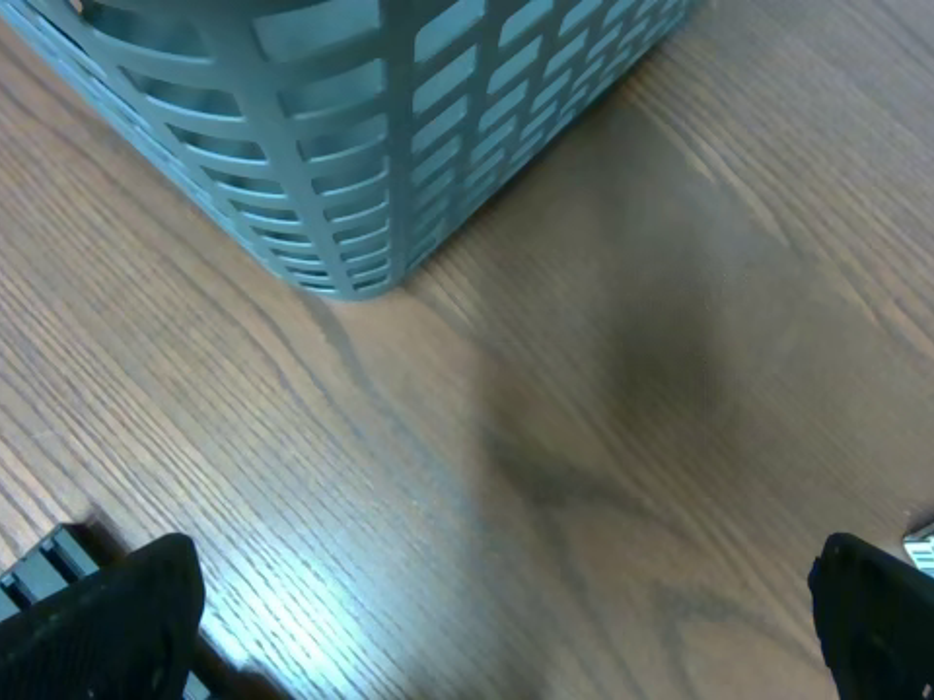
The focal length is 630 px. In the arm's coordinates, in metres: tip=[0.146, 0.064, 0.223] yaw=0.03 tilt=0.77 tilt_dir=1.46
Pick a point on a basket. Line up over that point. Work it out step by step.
Basket: pixel (335, 117)
Going straight down, the gripper lands at: (437, 558)
Error right in the picture ≈ -0.039 m
Error up in the picture ≈ 0.113 m
Picture right, in the arm's axes = (cos(yaw), sin(yaw)) = (cos(0.03), sin(0.03)) = (1.000, 0.030)
Picture up, in the arm's axes = (-sin(yaw), cos(yaw)) = (-0.030, 1.000)
Move = error right × picture right + error up × picture up = -0.039 × (1.000, 0.030) + 0.113 × (-0.030, 1.000) = (-0.042, 0.112) m
Goal = tip + move = (0.146, 0.064) + (-0.042, 0.112) = (0.104, 0.176) m
Distance to move = √((-0.042)² + 0.112²) = 0.120 m
Lined up to begin with (within 0.02 m)? 0.120 ≥ 0.02, so no
